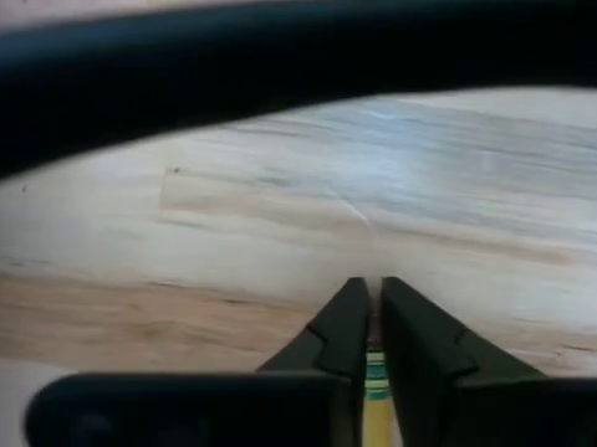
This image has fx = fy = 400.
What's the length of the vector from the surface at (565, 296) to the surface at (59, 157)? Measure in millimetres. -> 141 mm.
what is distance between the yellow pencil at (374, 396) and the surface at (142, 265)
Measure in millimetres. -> 71 mm.
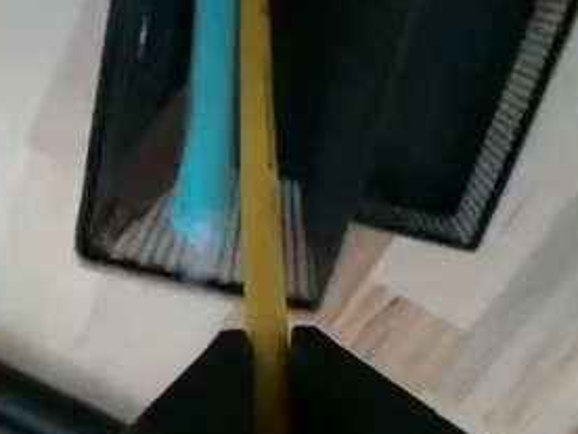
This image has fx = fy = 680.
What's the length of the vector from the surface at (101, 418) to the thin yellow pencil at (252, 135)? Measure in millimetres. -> 188 mm.
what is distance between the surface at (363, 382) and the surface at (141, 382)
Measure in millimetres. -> 198 mm.
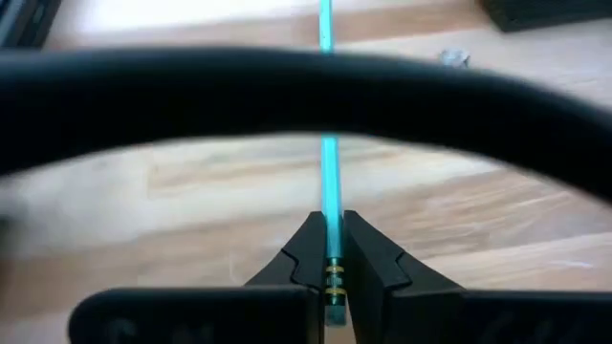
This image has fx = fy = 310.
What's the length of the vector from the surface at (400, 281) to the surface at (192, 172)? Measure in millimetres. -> 113 mm.
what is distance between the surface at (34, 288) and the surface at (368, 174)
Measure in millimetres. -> 144 mm.
